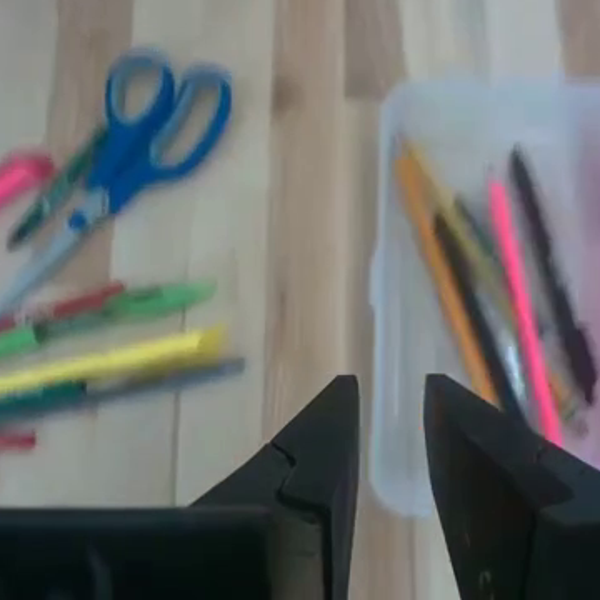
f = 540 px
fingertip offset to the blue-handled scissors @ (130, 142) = Left: 13 cm, up: 3 cm, forward: 22 cm.
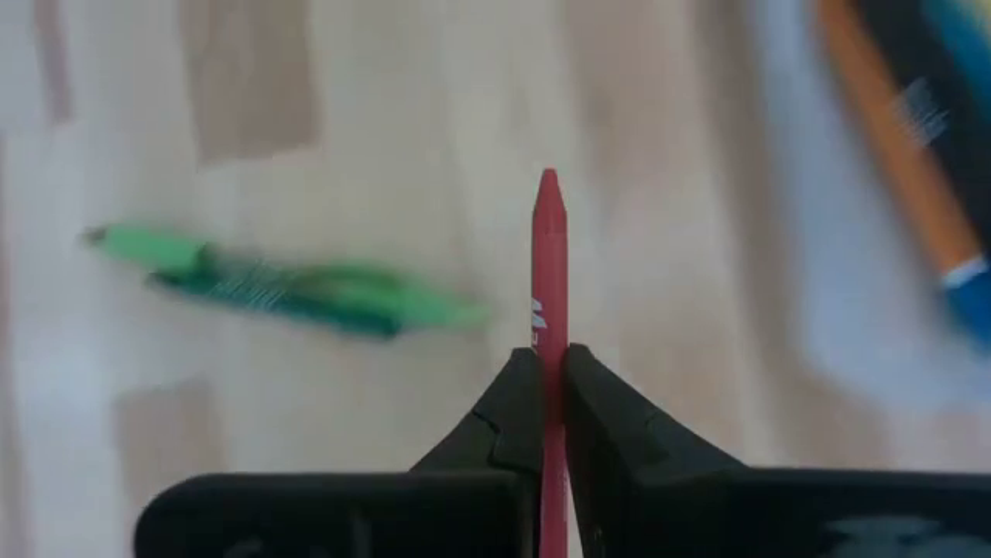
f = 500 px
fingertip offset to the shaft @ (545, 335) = Left: 0 cm, up: 1 cm, back: 1 cm.
